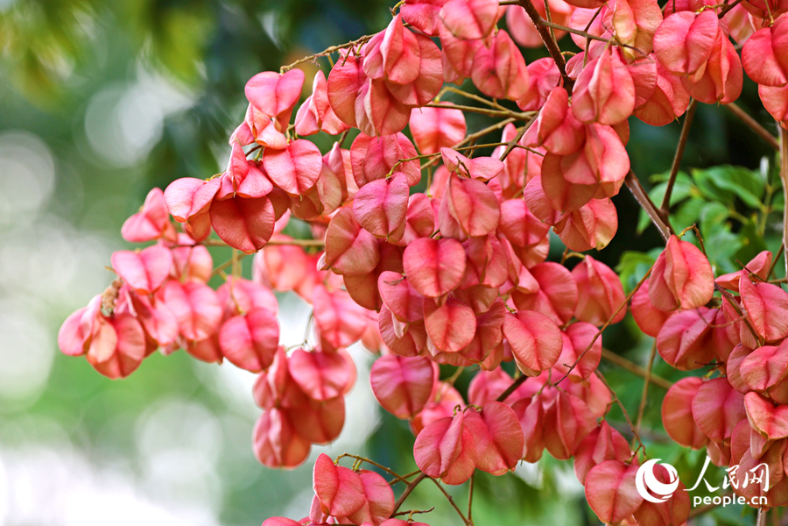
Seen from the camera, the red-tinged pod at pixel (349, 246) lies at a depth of 19.7 inches.
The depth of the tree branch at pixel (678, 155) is 21.4 inches.
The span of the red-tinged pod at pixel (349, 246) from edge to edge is 1.4 inches.
